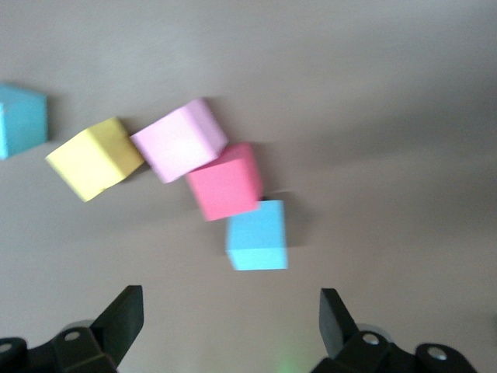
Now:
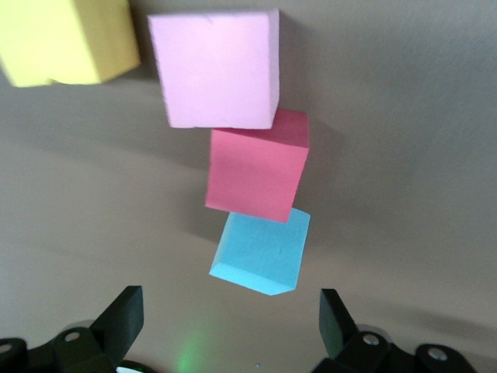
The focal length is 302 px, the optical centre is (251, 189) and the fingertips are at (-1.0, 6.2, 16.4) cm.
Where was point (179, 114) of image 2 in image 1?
[168, 174]
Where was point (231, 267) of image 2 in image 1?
[241, 250]
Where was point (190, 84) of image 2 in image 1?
[165, 156]
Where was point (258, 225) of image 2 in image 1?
[246, 219]
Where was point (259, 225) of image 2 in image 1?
[247, 219]
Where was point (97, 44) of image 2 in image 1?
[117, 160]
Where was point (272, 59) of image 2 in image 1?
[203, 123]
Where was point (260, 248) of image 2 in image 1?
[254, 232]
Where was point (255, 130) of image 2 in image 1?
[211, 162]
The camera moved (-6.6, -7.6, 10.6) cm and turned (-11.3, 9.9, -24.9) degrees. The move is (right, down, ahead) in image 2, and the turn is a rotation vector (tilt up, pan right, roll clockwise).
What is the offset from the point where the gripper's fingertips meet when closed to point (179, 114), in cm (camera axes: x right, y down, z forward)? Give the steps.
In image 1: (168, 174)
Lens distortion: small
Corrected for the turn = (168, 174) rotated by (11.3, -9.9, 24.9) degrees = (135, 62)
Shift in y = 62 − 114 = -52 px
Pixels from centre = 62 − 189 = -127 px
Depth = (focal length × move down − pixels from centre × move ahead) / shift = (302 × (-7.6) − (-127) × 10.6) / (-52) = (-2295.2 − (-1346.2)) / (-52) = -949 / (-52) = 18.2 cm
Right of the camera = (x − centre x) × depth / focal length = (179 − 251) × 18.2 / 302 = -4.3 cm
Down from the camera = (y − centre y) × depth / focal length = (114 − 189) × 18.2 / 302 = -4.5 cm
From the fingertips = (right, down, depth) − fingertips = (-4.3, -4.5, 18.2) − (-1.0, 6.2, 16.4) = (-3.3, -10.7, 1.8) cm
Would the fingertips close on that exact spot? no
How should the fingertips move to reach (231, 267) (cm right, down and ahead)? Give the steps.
In image 1: (241, 250)
Lens distortion: small
Corrected for the turn = (241, 250) rotated by (11.3, -9.9, 24.9) degrees = (178, 171)
Shift in y = 171 − 267 = -96 px
Pixels from centre = 171 − 189 = -18 px
Depth = (focal length × move down − pixels from centre × move ahead) / shift = (302 × (-7.6) − (-18) × 10.6) / (-96) = (-2295.2 − (-190.8)) / (-96) = -2104.4 / (-96) = 21.9 cm
Right of the camera = (x − centre x) × depth / focal length = (231 − 251) × 21.9 / 302 = -1.5 cm
Down from the camera = (y − centre y) × depth / focal length = (267 − 189) × 21.9 / 302 = 5.7 cm
From the fingertips = (right, down, depth) − fingertips = (-1.5, 5.7, 21.9) − (-1.0, 6.2, 16.4) = (-0.5, -0.5, 5.5) cm
Would the fingertips close on that exact spot? no
